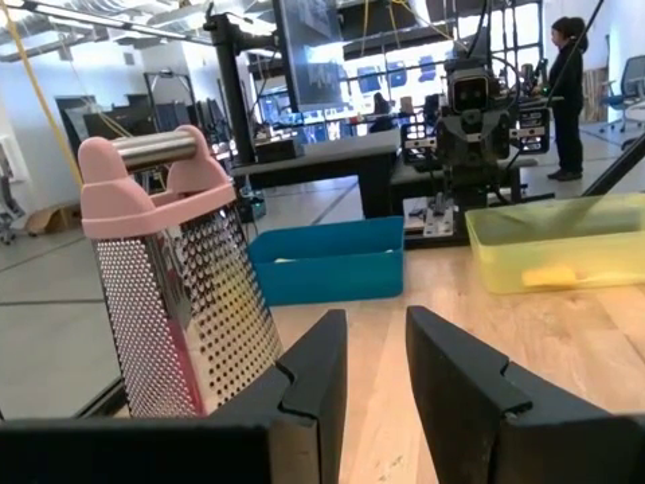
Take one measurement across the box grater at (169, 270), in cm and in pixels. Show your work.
Actual size ≈ 11.7 cm
Edges: (103, 288), (246, 251)
Size in pixels = √((246 − 103)² + (288 − 251)²) = 148 px
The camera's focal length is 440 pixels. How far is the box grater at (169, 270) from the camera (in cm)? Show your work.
Depth = focal length × actual size ÷ size in pixels = 440 × 11.7 ÷ 148 = 34.8 cm
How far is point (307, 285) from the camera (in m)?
0.619
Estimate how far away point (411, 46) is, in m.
3.726
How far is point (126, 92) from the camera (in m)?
4.779
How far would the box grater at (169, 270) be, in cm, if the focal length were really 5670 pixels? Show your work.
Depth = focal length × actual size ÷ size in pixels = 5670 × 11.7 ÷ 148 = 448.2 cm
